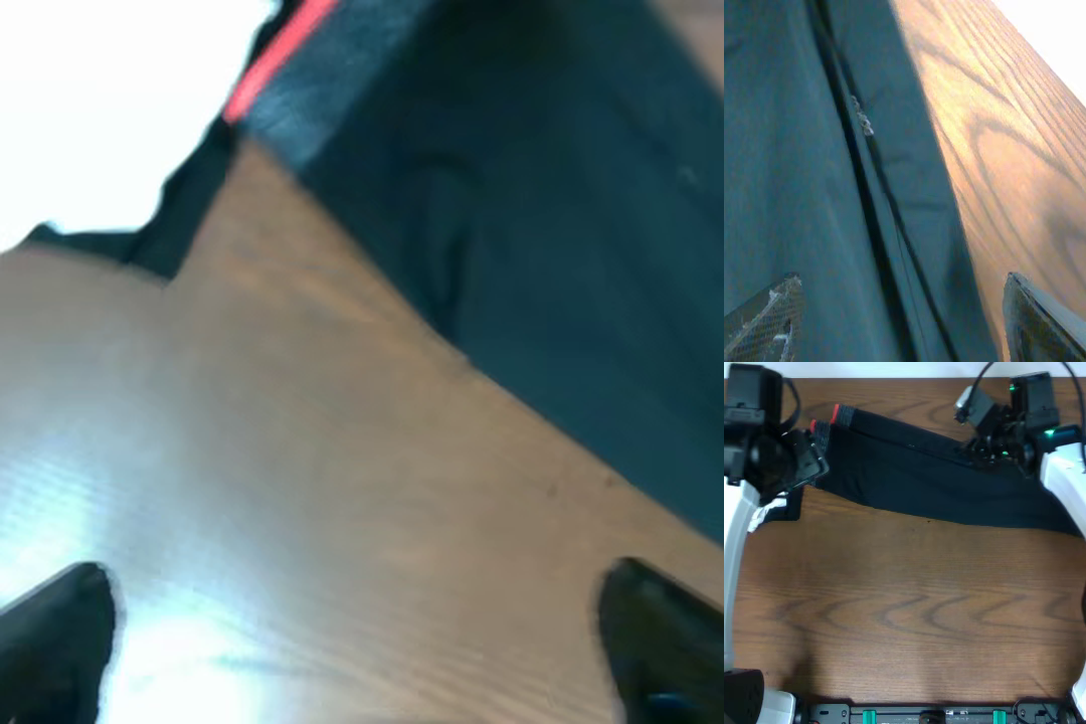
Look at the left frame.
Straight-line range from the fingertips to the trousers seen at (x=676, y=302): 0.356 m.
